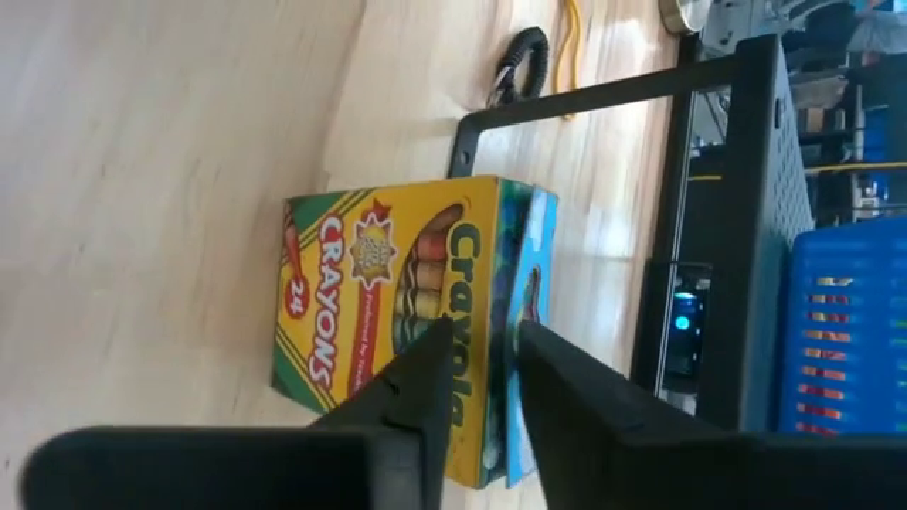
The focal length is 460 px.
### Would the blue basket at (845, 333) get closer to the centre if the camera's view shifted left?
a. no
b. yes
a

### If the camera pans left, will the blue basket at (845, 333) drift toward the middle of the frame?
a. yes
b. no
b

